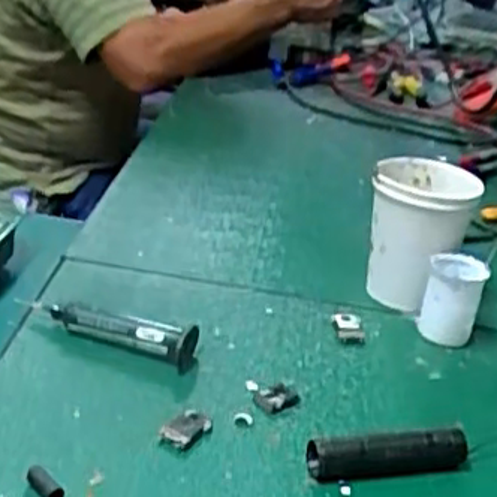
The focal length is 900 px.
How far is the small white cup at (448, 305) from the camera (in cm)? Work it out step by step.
Opposite edges: (463, 254), (442, 345)
Physical span ≈ 6.2 cm
Span in pixels = √((463 − 442)² + (345 − 254)²) = 93 px
Depth = focal length × physical span ÷ span in pixels = 900 × 6.2 ÷ 93 = 60.0 cm
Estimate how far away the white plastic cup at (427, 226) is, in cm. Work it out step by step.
Opposite edges: (414, 156), (414, 312)
Physical span ≈ 11.0 cm
Span in pixels = 312 − 156 = 156 px
Depth = focal length × physical span ÷ span in pixels = 900 × 11.0 ÷ 156 = 63.5 cm
